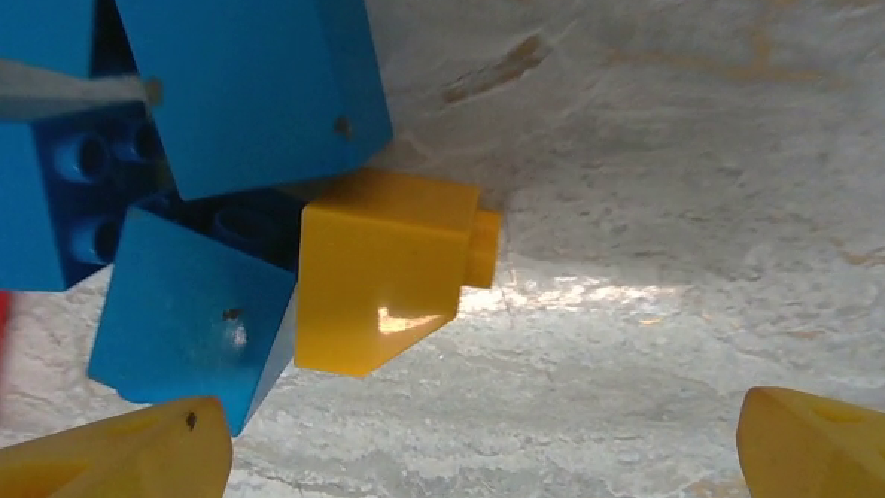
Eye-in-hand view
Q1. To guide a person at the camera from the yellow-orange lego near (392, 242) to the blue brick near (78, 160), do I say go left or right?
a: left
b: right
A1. a

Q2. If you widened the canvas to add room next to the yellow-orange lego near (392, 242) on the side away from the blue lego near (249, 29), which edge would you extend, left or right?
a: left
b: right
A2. b

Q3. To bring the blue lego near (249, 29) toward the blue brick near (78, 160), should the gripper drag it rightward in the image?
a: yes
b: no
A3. b

